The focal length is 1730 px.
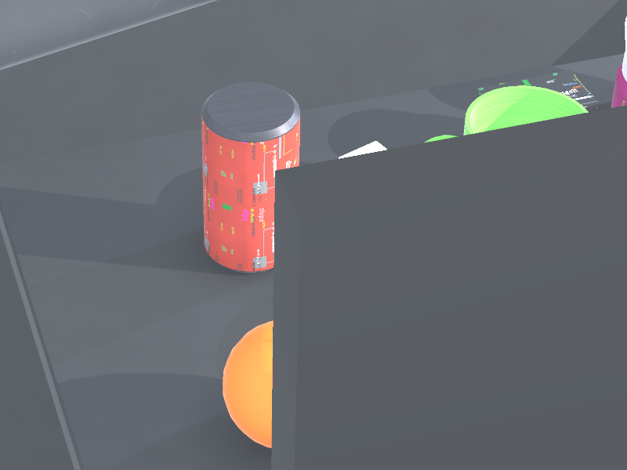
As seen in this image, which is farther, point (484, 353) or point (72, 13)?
point (72, 13)

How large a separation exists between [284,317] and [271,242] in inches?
29.51

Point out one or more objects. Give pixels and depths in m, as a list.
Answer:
- can (244, 170): 1.145 m

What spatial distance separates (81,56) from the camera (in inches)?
64.11

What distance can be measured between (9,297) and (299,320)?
1392 mm

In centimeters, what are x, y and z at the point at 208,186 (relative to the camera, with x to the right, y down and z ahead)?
(-7.1, -3.3, 117.3)

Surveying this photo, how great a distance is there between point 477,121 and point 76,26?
21.12 inches

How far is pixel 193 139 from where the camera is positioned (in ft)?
4.351

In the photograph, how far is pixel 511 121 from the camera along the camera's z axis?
48.15 inches

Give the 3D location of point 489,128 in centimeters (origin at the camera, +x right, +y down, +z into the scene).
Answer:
(12.4, -7.5, 122.0)

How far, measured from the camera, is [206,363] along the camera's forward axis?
3.735 ft

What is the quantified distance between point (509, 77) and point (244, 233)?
1.070 feet

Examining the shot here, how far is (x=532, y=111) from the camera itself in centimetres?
121.7

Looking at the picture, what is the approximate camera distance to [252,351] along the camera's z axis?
1.046 m

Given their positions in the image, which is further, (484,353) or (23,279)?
(23,279)

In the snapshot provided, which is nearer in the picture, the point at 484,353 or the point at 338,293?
the point at 338,293

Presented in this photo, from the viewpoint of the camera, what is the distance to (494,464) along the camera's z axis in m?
0.488

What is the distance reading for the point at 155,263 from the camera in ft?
3.982
